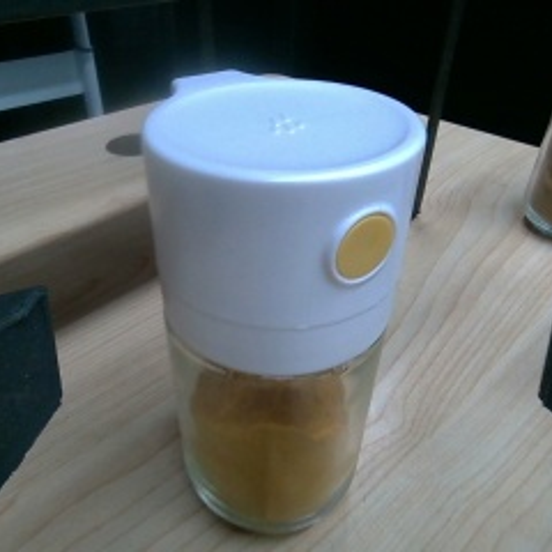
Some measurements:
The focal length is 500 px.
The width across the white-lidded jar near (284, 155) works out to 5.5 cm.
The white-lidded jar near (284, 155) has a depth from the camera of 9.5 cm.
